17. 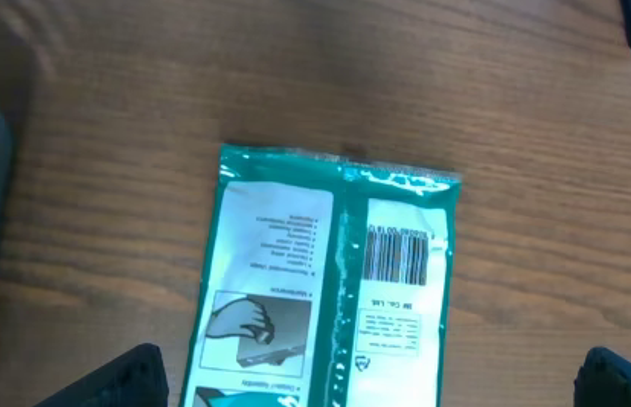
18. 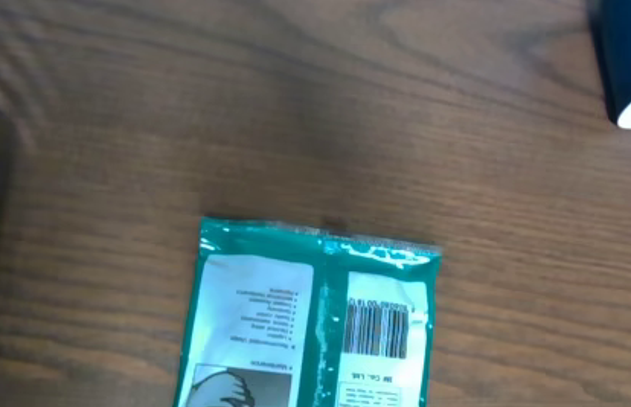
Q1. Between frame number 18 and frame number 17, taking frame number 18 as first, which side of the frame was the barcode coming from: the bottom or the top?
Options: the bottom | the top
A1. the bottom

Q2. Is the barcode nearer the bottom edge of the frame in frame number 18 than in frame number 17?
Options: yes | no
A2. yes

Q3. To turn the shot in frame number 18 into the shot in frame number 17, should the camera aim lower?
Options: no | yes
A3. yes

